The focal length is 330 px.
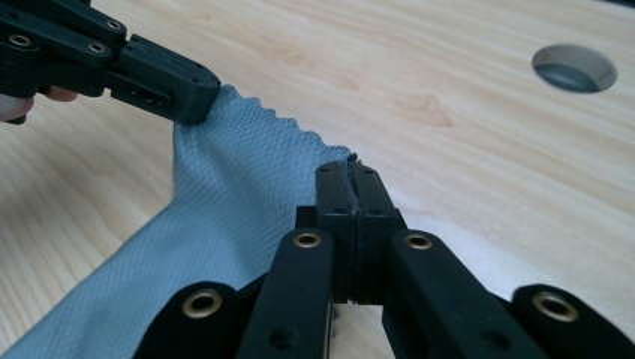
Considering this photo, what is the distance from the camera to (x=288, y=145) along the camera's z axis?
5.43 inches

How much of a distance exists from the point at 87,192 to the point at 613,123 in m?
0.324

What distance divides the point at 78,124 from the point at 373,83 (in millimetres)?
216

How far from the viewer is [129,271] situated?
0.165 metres

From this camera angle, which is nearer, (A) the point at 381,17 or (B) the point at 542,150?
(B) the point at 542,150

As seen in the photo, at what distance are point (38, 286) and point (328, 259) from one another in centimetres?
19.2

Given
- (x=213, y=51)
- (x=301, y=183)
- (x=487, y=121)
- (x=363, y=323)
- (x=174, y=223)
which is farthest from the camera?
(x=213, y=51)

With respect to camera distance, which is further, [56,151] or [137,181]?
[56,151]

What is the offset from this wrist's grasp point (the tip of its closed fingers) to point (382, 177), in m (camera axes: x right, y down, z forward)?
(0.029, -0.008, 0.075)

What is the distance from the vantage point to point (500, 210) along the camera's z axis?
0.171m

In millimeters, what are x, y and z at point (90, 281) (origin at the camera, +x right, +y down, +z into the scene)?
(-116, 53, 166)

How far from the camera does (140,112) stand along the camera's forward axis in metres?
0.237

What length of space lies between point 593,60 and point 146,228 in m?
0.310

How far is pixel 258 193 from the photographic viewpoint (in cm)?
14.1

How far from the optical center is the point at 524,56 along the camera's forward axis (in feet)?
0.751

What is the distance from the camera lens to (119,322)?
0.153 meters

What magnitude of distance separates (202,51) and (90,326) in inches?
8.23

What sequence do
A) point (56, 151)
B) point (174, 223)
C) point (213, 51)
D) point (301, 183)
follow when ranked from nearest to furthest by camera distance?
1. point (301, 183)
2. point (174, 223)
3. point (56, 151)
4. point (213, 51)

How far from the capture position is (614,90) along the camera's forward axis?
0.205 metres

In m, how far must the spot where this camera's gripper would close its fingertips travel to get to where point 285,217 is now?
0.029

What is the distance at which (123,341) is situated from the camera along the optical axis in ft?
0.488

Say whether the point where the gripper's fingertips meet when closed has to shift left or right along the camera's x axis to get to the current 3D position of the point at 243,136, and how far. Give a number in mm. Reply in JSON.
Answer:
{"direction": "left", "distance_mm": 42}

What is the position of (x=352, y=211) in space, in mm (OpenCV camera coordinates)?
(9, 8, 81)

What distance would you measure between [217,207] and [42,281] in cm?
10.7

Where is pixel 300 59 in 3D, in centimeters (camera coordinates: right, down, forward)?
(-1.3, -9.2, 25.0)

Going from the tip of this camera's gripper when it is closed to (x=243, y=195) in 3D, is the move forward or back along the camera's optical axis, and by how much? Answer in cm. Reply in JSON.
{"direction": "forward", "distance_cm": 3.9}
